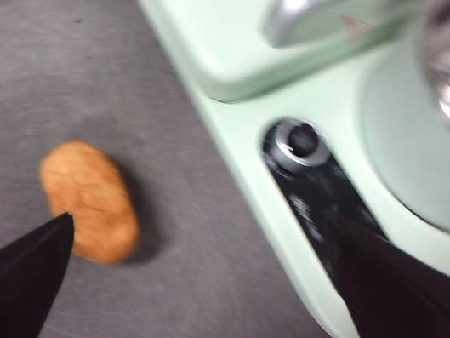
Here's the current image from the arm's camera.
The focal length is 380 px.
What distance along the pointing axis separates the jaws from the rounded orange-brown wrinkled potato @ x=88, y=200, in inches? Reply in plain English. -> Ignoring sideways offset, the rounded orange-brown wrinkled potato @ x=88, y=200 is ahead of the fingertips along the tool axis by 4.6 inches.
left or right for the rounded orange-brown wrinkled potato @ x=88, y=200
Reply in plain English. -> From the hand's current position, the rounded orange-brown wrinkled potato @ x=88, y=200 is to the left.
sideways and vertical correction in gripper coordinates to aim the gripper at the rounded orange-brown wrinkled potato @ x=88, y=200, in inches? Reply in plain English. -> To line the gripper up with the rounded orange-brown wrinkled potato @ x=88, y=200 in its own frame, it should move 2.9 inches to the left and 2.4 inches down.
